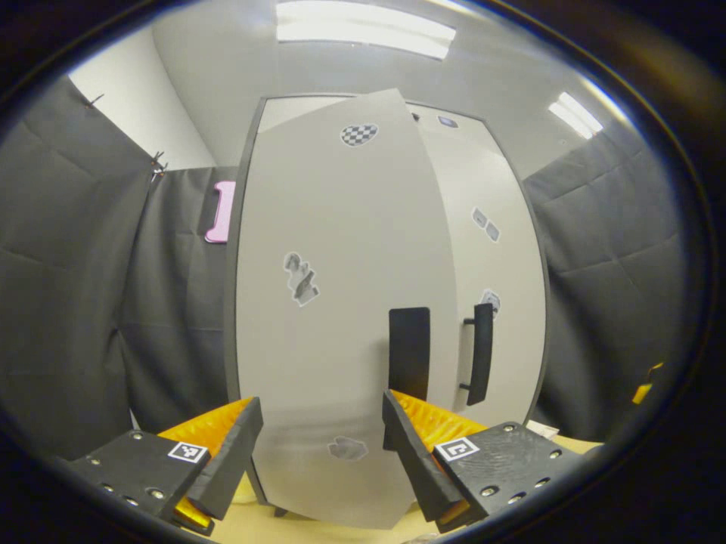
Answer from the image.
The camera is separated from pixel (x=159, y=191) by 22.7 in.
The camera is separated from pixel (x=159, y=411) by 17.2 in.
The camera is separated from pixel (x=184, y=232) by 24.5 in.
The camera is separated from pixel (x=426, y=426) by 3.9 in.
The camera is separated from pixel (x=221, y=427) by 3.2 in.
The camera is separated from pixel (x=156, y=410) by 17.0 in.
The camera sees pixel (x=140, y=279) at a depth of 19.7 in.
